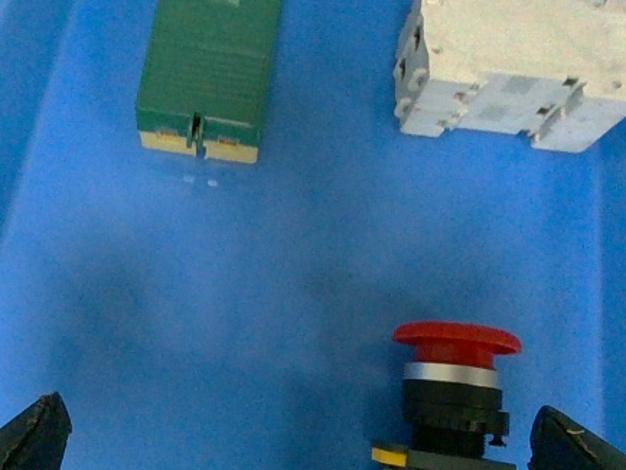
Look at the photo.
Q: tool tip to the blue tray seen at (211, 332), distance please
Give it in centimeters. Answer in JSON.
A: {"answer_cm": 9.8}
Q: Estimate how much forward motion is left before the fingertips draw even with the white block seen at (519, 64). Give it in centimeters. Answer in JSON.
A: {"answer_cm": 12.2}
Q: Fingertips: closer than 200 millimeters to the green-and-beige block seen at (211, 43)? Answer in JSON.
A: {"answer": true}
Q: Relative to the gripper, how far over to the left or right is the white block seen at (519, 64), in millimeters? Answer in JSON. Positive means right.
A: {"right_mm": 85}
